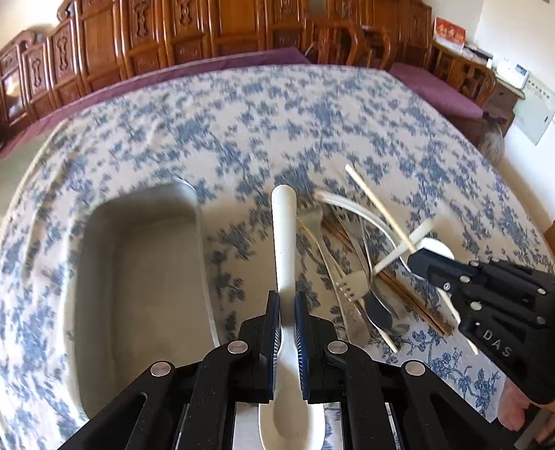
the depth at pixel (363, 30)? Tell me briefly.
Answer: Pixel (363, 30) sits about 65.5 centimeters away.
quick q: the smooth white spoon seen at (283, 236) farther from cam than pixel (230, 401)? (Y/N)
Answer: Y
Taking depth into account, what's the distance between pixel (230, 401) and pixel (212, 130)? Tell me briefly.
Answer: Roughly 37.8 centimeters in a straight line.
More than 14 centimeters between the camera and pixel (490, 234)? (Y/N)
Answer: Y
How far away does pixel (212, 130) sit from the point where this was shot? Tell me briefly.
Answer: It's 36.7 centimeters away.
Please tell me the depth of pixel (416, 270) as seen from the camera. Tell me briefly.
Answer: I'd estimate 16.2 centimeters.
